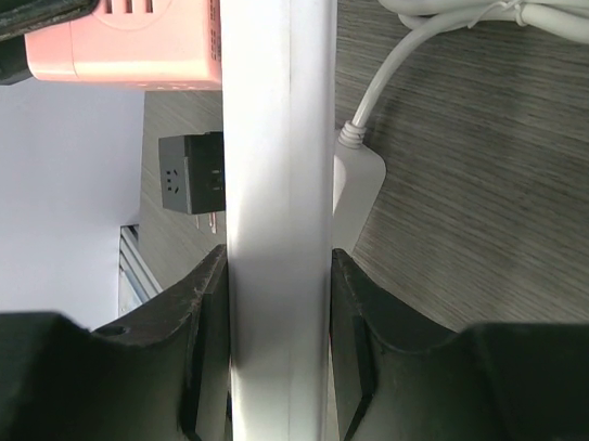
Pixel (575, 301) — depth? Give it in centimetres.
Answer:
Somewhere near 16.7 cm.
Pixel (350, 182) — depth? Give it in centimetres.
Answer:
Somewhere near 22.2 cm.
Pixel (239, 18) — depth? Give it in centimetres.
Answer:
Somewhere near 10.0 cm.
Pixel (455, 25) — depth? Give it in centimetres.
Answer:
Somewhere near 17.3 cm.
